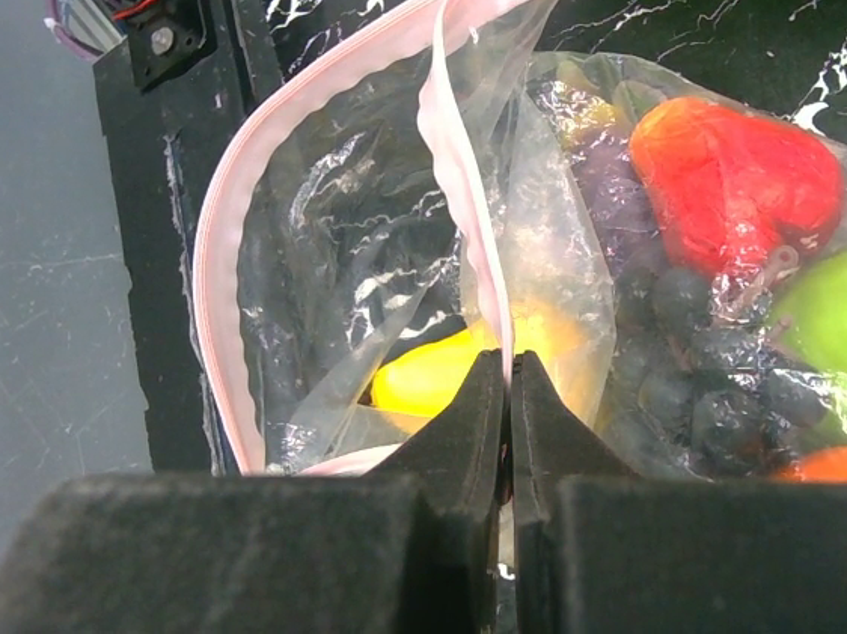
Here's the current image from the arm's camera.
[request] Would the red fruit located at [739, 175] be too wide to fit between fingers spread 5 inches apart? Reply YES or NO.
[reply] NO.
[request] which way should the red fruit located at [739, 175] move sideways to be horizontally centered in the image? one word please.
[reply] Left.
